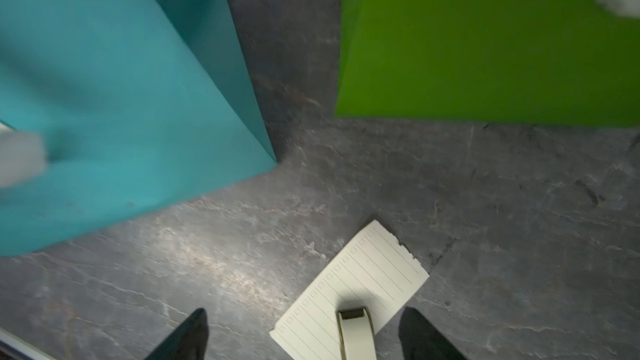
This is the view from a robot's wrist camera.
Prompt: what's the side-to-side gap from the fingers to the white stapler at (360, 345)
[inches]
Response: 1.7 to the right

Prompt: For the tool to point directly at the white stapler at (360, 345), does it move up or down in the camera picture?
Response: down

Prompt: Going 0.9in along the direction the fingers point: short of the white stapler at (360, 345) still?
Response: Yes

